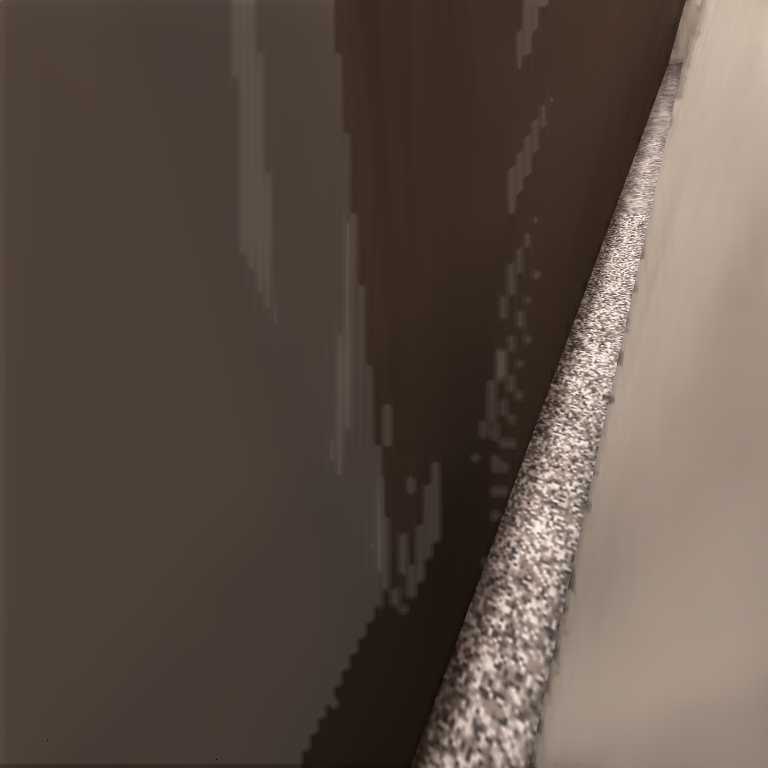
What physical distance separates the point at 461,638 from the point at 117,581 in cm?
49.3

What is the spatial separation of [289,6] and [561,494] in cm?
61.4

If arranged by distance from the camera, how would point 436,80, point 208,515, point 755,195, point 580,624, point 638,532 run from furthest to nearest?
point 580,624 > point 638,532 > point 755,195 > point 436,80 > point 208,515

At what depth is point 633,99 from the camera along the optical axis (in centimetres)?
76.9

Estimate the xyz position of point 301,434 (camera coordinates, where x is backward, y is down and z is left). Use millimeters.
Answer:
(-94, 13, 21)

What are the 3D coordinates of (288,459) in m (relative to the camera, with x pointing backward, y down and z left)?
(-0.092, 0.019, 0.024)

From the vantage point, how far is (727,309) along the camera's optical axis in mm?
153

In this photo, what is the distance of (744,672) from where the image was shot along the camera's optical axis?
7.7 cm

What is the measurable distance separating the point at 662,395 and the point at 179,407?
0.873ft

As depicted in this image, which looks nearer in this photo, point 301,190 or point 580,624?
point 301,190

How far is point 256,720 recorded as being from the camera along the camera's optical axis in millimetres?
109

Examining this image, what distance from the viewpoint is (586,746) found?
0.588ft

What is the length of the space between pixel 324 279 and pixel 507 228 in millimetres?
158

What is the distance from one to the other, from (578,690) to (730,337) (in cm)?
22.8

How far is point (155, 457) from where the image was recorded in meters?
0.06

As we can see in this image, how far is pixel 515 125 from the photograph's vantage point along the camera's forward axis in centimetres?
17.7

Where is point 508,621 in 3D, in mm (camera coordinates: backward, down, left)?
(-454, 288, -151)

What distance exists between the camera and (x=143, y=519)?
0.06 metres

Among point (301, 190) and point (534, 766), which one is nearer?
point (301, 190)

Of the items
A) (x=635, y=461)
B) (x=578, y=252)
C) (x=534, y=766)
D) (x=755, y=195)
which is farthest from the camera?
(x=578, y=252)

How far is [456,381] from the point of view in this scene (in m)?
0.20

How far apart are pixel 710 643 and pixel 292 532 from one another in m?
0.11

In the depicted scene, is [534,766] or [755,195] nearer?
[755,195]
